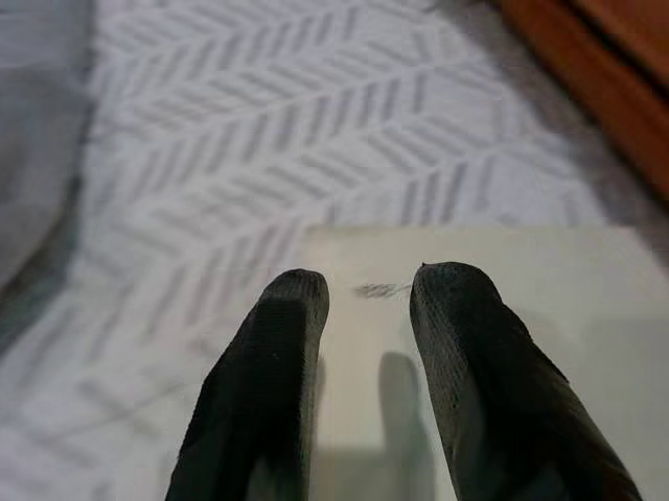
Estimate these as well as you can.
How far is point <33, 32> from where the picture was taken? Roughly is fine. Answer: Roughly 21 cm
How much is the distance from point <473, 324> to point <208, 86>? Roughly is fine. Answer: Roughly 21 cm
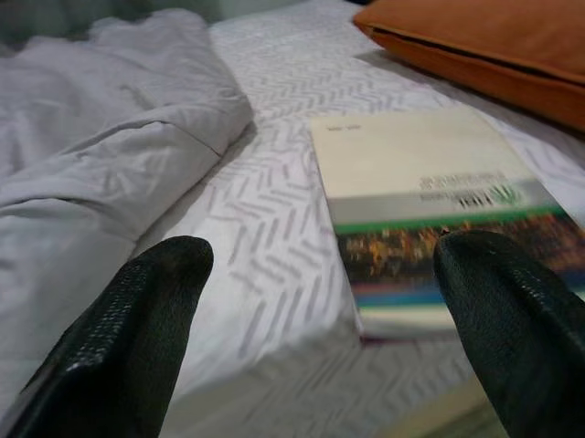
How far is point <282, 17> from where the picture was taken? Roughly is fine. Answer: Roughly 91 cm
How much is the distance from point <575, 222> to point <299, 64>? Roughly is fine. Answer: Roughly 50 cm
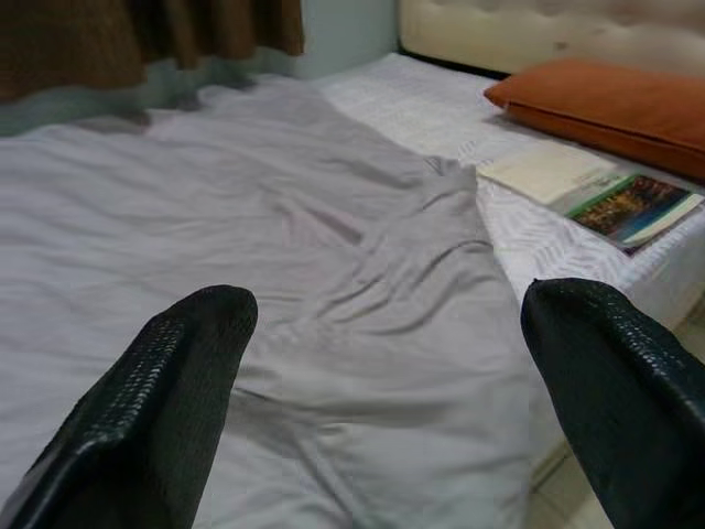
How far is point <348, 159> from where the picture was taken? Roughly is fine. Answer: Roughly 76 cm
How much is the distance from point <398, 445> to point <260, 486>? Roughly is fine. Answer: Roughly 11 cm
